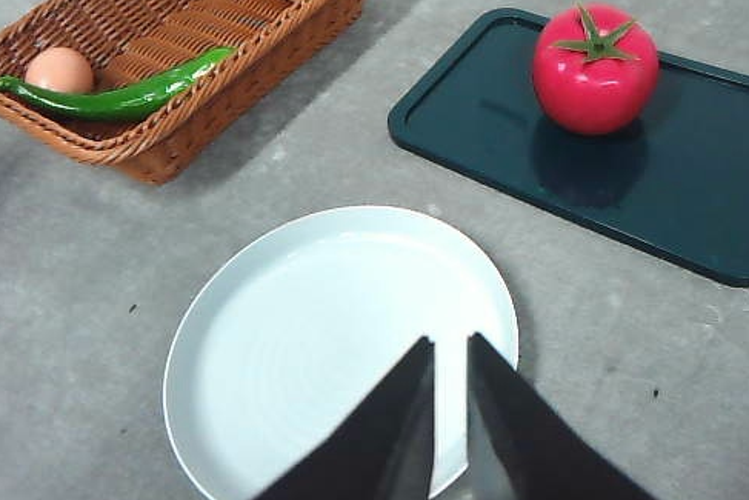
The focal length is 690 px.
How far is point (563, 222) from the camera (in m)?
0.422
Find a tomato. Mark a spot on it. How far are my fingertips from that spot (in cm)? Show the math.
Where the fingertips would meet: pixel (452, 358), depth ~ 12.3 cm
Tomato: pixel (594, 68), depth ~ 41.5 cm
Forward = object depth - fingertip depth = 41.5 - 12.3 = 29.2 cm
Right of the fingertips ~ 8.7 cm
Down from the fingertips ~ -10.3 cm
Straight-line distance = sqrt(forward**2 + right**2 + down**2) = sqrt(29.2**2 + 8.7**2 + (-10.3)**2) = 32.2 cm
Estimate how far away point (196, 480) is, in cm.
32.2
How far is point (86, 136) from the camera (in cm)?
49.0
